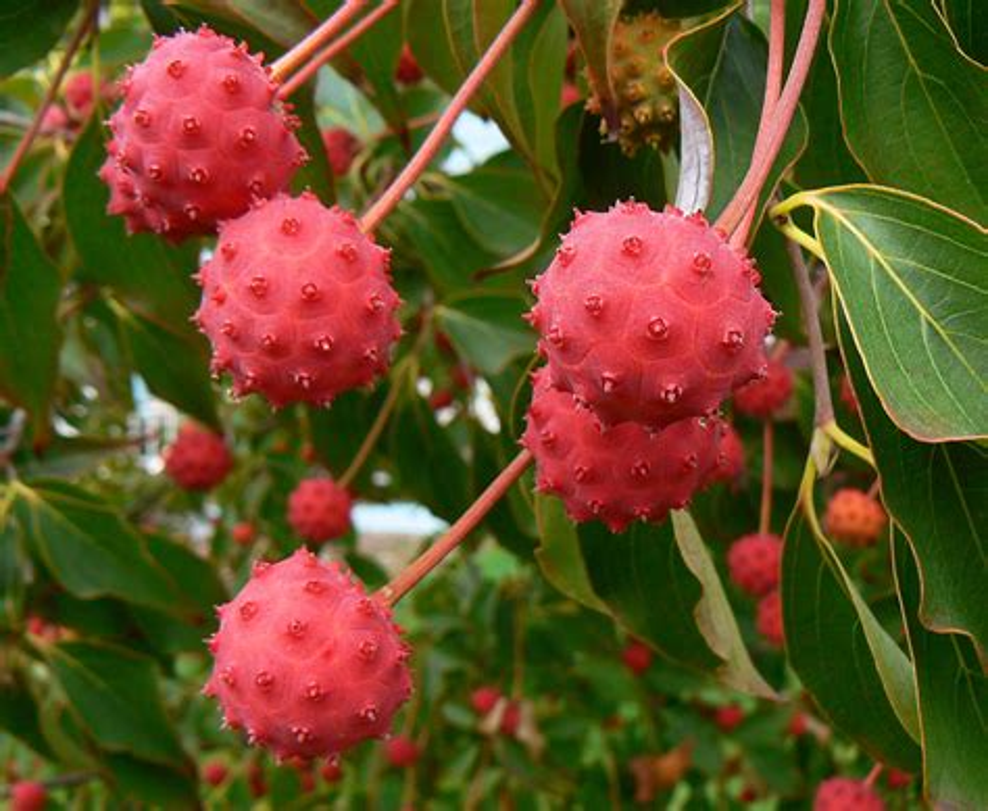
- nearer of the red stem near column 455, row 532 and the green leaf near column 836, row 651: The red stem.
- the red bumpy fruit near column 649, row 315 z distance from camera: 221 mm.
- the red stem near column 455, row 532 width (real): 2 mm.
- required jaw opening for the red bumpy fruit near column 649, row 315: 22 mm.
